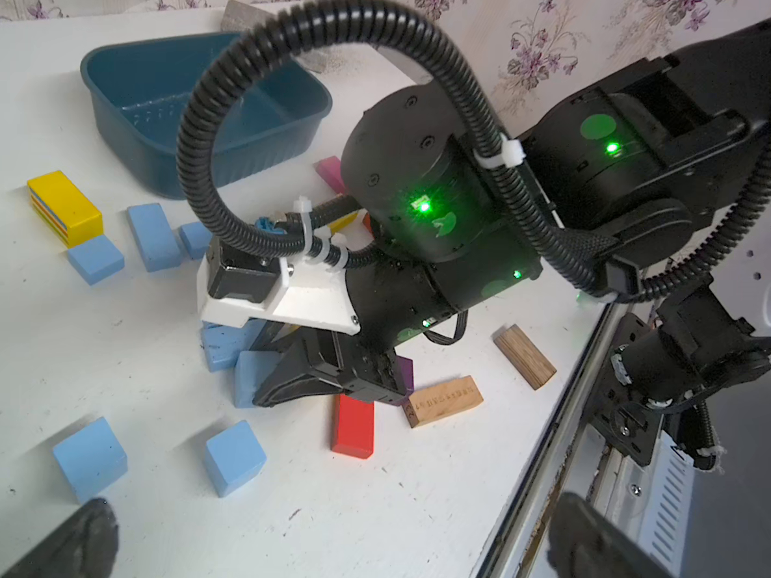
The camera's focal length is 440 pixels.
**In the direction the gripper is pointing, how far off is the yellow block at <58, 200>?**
roughly 27.5 cm

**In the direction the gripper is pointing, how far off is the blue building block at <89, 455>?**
roughly 12.0 cm

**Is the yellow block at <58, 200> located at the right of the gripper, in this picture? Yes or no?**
no

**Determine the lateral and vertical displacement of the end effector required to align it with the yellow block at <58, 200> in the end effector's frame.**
left 22.1 cm and down 2.5 cm

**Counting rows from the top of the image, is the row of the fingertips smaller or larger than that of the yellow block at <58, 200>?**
larger

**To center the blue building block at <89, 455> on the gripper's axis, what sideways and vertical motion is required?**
left 14.4 cm and down 11.9 cm

